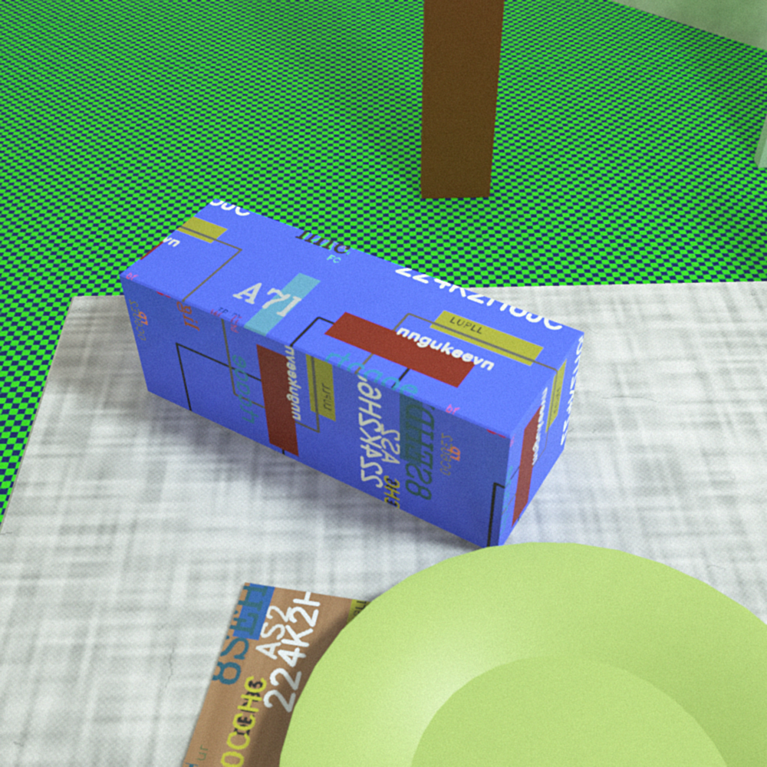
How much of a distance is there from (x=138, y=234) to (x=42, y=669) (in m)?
1.85

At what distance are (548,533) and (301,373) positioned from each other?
0.12m

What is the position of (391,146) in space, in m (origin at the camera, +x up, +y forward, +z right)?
(0.563, 2.369, 0.019)

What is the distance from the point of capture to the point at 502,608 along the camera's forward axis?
378 mm

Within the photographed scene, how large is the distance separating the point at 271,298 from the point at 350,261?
4.1 cm

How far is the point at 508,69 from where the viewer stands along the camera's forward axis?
263.7 centimetres

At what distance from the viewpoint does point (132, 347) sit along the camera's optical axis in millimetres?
505

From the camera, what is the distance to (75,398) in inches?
18.86

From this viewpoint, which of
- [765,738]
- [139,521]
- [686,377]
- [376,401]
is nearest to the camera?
[765,738]

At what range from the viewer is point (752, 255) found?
2.06 metres

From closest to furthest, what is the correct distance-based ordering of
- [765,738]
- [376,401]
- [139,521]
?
1. [765,738]
2. [376,401]
3. [139,521]

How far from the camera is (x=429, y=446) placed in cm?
38.9

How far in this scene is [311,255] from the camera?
0.44 m

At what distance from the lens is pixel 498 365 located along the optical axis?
1.271 ft

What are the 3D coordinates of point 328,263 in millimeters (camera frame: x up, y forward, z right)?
(52, 435, -24)

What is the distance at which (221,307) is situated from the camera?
0.41 metres

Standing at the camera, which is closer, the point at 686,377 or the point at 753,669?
the point at 753,669

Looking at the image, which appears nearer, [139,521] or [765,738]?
[765,738]

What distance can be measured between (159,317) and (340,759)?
0.20m

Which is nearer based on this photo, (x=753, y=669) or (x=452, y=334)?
(x=753, y=669)

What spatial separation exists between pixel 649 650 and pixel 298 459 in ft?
0.56

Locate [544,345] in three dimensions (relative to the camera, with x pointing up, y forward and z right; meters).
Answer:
(0.015, 0.395, 0.064)

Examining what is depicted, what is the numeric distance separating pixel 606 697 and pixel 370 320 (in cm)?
17.0
